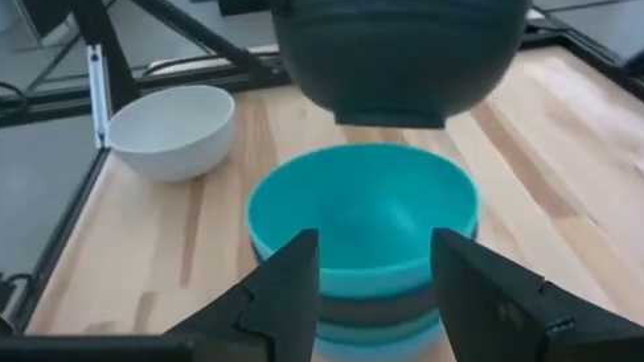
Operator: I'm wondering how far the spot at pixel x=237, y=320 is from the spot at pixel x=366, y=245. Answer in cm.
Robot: 28.7
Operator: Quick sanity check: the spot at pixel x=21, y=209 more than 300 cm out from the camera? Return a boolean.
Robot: false
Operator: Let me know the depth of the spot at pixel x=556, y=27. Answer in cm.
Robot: 72.3
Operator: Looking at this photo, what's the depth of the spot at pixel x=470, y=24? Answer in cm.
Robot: 19.1
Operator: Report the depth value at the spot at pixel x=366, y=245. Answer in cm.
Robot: 34.4
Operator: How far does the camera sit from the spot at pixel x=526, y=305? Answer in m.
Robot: 0.065
